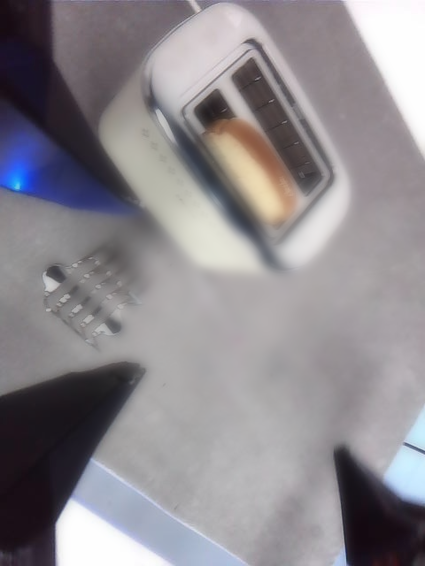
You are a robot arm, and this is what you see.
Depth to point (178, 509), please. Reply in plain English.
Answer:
Estimated at 57.9 centimeters.
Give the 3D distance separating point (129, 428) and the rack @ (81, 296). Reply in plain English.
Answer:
Straight line: 18.8 centimeters.
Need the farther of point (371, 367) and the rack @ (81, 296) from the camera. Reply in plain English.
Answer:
Probably point (371, 367).
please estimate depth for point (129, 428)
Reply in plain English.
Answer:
Looks like 53.6 centimeters.
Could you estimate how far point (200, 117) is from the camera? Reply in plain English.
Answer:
It's 37.2 centimeters away.
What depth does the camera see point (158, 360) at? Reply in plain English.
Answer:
Around 55.2 centimeters.
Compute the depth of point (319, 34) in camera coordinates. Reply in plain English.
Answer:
Its depth is about 64.4 centimeters.
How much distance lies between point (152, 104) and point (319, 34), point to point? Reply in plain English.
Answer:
It's about 44.9 centimeters.
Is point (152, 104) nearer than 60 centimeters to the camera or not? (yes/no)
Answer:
yes
